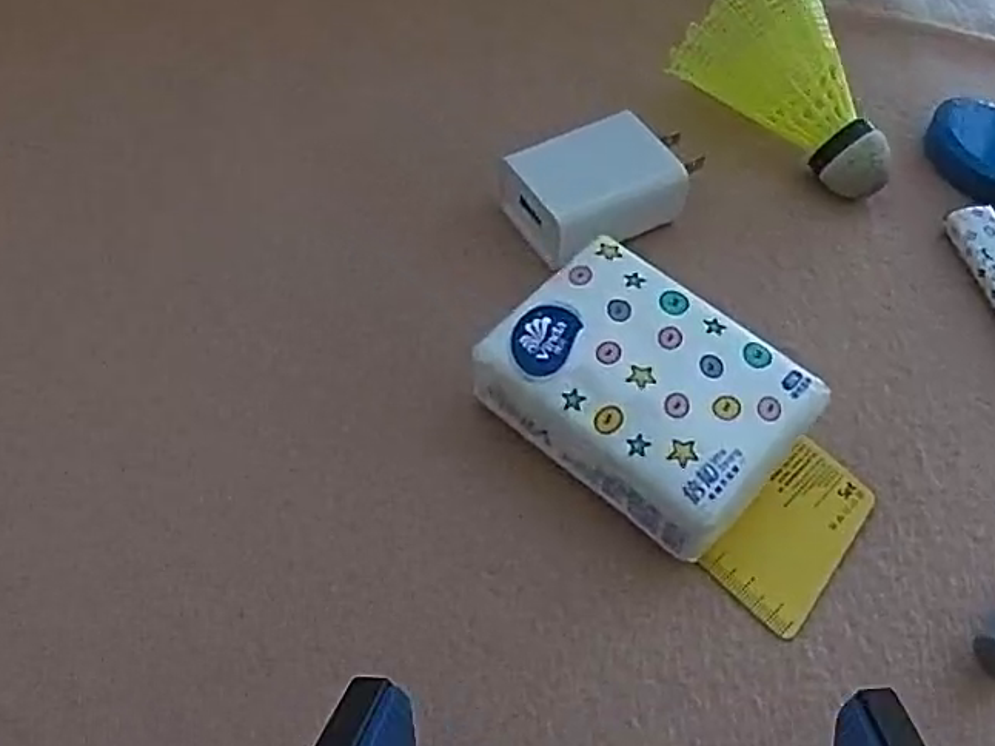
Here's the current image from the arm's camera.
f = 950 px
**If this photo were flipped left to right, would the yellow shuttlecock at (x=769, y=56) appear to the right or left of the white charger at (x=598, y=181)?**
Left

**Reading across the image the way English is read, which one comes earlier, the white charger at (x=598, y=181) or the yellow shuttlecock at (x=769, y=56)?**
The white charger

